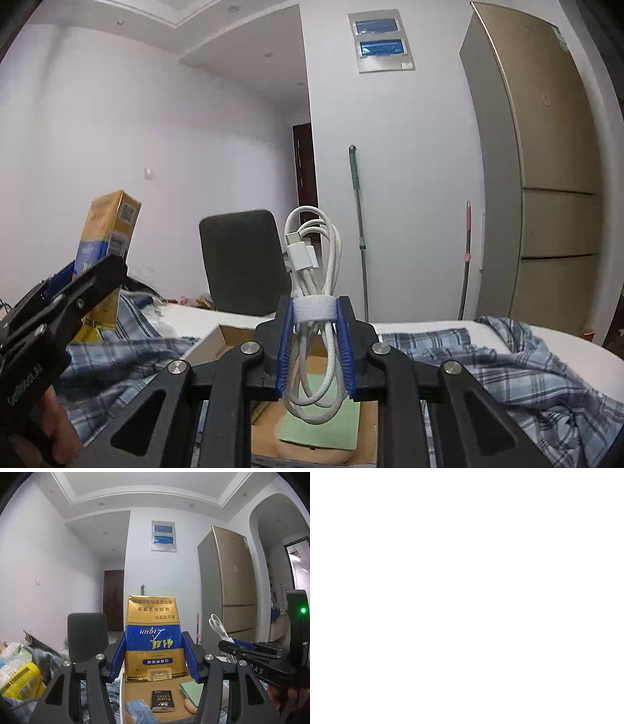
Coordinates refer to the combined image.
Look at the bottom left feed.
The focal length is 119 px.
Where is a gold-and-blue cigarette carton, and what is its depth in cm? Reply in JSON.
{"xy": [153, 637], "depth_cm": 10.3}
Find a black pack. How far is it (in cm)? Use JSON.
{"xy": [162, 701], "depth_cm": 19.3}
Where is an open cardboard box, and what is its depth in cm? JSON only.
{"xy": [135, 688], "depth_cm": 25.9}
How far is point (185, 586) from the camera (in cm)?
141.3
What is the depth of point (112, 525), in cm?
179.9
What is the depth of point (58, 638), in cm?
148.2
